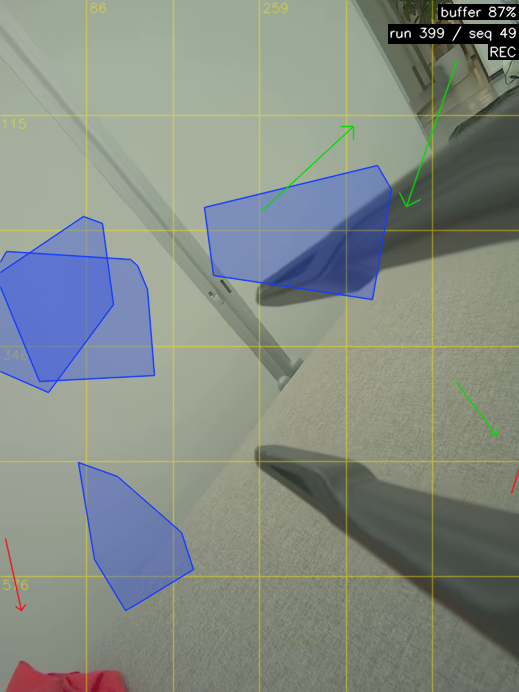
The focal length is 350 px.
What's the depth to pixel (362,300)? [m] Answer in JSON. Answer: {"estimate_m": 0.560}
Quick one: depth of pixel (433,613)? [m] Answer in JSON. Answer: {"estimate_m": 0.168}
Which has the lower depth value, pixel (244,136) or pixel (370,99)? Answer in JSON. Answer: {"estimate": "pixel (244,136)"}
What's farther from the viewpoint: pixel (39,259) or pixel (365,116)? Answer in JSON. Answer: {"estimate": "pixel (365,116)"}
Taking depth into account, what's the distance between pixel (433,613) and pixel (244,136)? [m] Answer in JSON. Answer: {"estimate_m": 0.963}
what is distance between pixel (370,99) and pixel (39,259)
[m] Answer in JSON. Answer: {"estimate_m": 1.081}
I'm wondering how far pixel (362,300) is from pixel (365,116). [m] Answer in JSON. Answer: {"estimate_m": 0.855}
